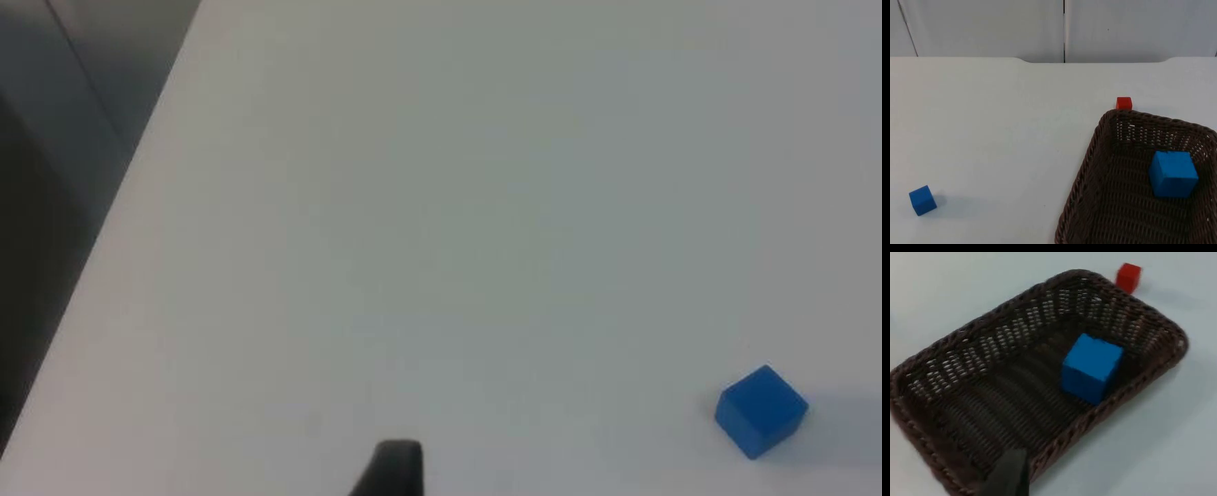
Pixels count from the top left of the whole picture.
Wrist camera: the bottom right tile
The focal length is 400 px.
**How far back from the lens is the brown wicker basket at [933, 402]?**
That's 46.2 cm.

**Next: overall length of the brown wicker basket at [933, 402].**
close to 29.8 cm

